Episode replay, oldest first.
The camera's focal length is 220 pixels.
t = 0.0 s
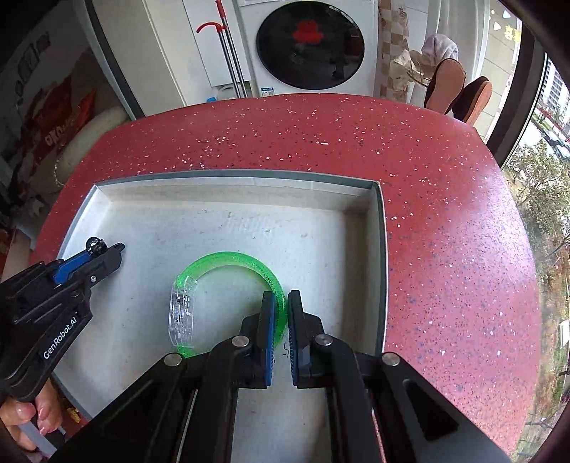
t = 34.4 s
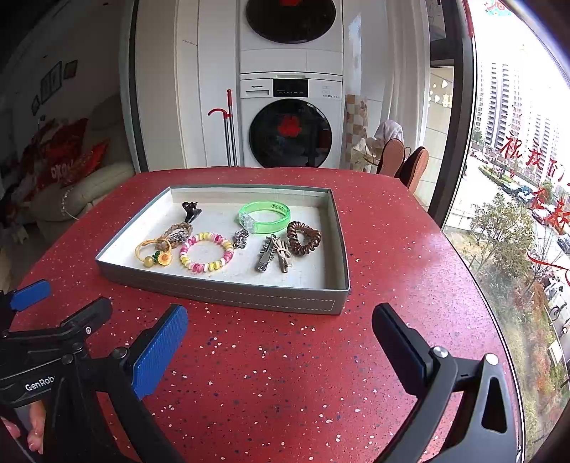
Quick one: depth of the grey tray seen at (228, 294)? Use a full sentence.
The grey tray seen at (228, 294) has a depth from the camera of 190 mm.
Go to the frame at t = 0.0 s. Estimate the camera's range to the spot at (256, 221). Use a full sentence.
The camera sees the spot at (256, 221) at a depth of 164 mm.
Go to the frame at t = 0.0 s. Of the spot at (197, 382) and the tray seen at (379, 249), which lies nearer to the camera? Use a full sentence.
Out of the spot at (197, 382) and the tray seen at (379, 249), closest to the camera is the spot at (197, 382).
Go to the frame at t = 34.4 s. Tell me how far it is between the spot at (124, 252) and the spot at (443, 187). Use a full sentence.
The actual distance between the spot at (124, 252) and the spot at (443, 187) is close to 1195 mm.
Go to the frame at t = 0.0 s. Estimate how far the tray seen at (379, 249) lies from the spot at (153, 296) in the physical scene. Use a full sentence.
distance from the spot at (153, 296) to the tray seen at (379, 249) is roughly 160 mm
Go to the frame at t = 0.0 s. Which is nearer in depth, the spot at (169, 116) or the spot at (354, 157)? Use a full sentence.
Between the spot at (169, 116) and the spot at (354, 157), the one more in the foreground is the spot at (354, 157).
